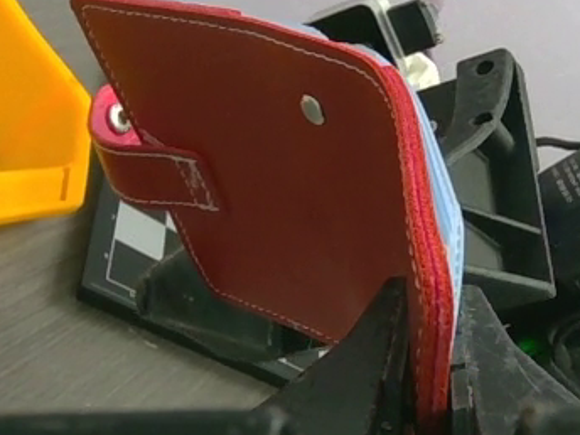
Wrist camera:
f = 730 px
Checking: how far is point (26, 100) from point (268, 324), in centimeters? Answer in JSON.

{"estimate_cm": 26.6}

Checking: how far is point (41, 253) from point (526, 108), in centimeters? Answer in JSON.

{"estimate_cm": 32.1}

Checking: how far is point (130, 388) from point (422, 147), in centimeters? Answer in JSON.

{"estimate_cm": 37.3}

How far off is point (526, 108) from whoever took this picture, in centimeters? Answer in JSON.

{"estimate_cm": 26.6}

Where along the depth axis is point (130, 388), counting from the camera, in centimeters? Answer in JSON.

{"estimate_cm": 45.6}

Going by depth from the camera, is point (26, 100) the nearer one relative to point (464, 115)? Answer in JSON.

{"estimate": false}

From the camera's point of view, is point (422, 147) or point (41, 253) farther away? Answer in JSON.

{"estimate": "point (41, 253)"}

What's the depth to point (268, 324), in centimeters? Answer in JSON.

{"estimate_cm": 27.9}

